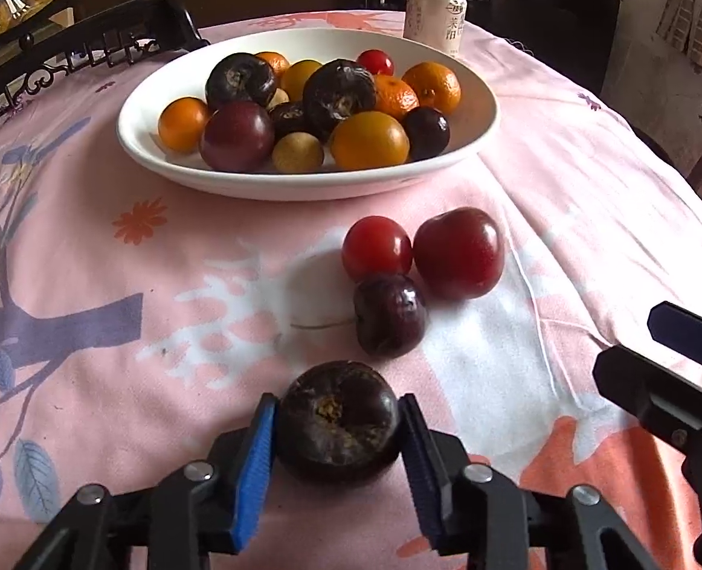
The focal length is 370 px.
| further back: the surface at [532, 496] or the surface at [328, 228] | The surface at [328, 228] |
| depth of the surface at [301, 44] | 296 mm |
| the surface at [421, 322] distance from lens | 129 mm |
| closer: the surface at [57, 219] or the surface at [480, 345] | The surface at [480, 345] |
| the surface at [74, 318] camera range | 139 mm |
